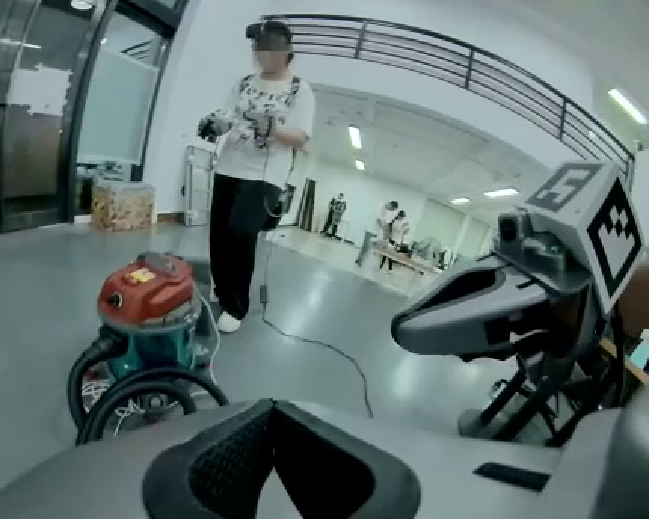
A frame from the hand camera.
Q1. Need to know the nearer one: the surface at (119, 116) or the surface at (153, 119).
A1. the surface at (119, 116)

Q2. So how far away from us is the surface at (195, 85) in this picture?
A2. around 2.29 meters

Q3. camera to the surface at (212, 91) distance pls
A3. around 2.59 meters

Q4. What's the depth to the surface at (178, 157)?
A4. around 2.51 meters

Q5. Depth ordering question: the surface at (246, 308) in front of the surface at (88, 353) relative to the camera? Write 1 for yes and 0 for no.
A5. 0

